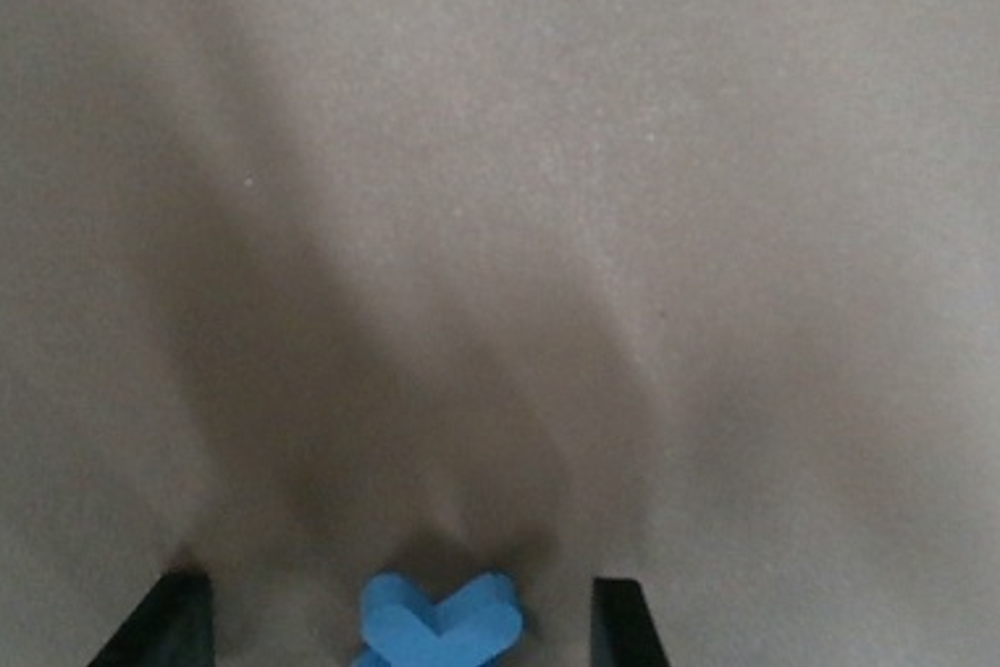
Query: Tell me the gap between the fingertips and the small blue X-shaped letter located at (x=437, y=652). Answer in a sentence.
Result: The distance from the fingertips to the small blue X-shaped letter located at (x=437, y=652) is 16 mm.
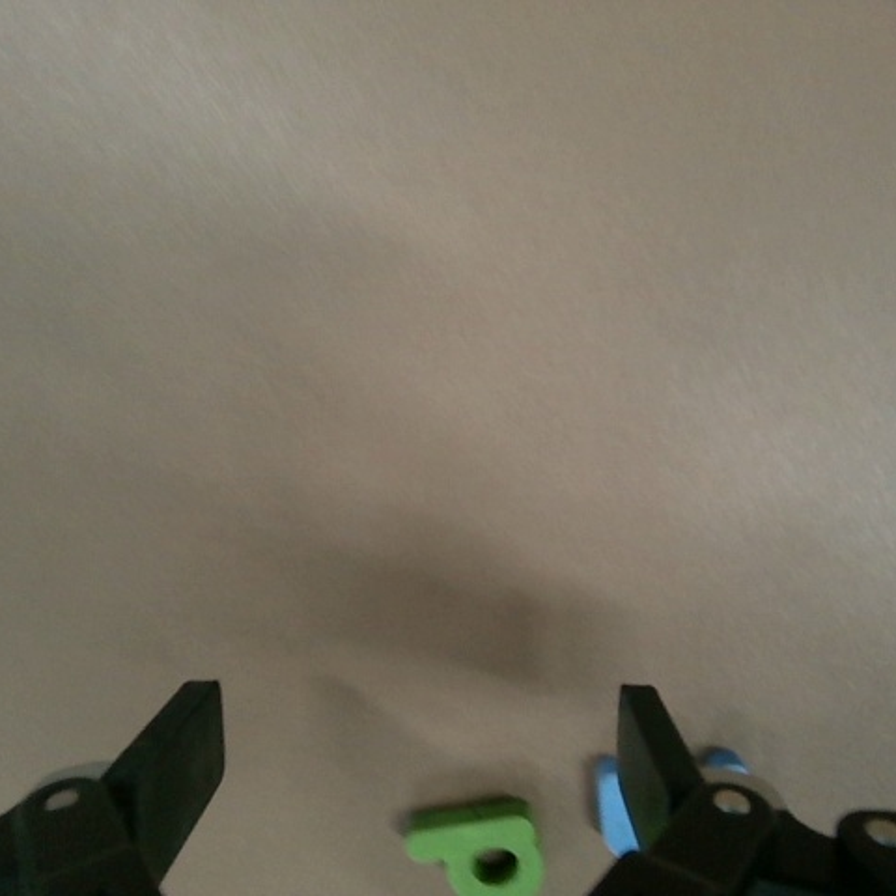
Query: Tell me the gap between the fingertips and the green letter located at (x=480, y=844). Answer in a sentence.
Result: The distance from the fingertips to the green letter located at (x=480, y=844) is 38 mm.
